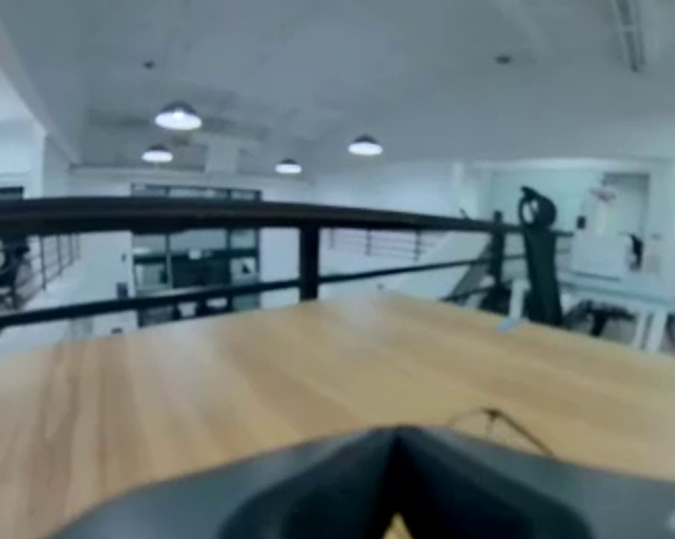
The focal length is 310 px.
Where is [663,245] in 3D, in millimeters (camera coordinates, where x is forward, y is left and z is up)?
(2697, -4170, 336)

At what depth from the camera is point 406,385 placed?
1.261ft

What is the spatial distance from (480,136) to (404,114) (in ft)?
4.832

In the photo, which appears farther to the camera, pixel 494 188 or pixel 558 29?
pixel 494 188

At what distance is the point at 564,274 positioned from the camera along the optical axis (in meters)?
1.355

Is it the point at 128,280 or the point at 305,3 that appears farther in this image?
the point at 128,280

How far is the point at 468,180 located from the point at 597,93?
2.456 metres

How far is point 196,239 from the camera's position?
6051 mm

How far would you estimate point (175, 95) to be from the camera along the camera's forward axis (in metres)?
4.441

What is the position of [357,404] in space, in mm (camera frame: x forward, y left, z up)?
(347, -20, -159)

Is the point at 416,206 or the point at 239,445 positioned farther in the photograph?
the point at 416,206

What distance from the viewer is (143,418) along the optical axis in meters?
0.307

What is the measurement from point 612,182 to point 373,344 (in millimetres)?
5068

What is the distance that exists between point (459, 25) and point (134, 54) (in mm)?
3963

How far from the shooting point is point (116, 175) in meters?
5.236

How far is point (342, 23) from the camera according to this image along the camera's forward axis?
3.121 m

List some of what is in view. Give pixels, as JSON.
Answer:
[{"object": "glasses", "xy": [521, 435]}]

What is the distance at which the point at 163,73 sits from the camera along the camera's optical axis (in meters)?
3.766
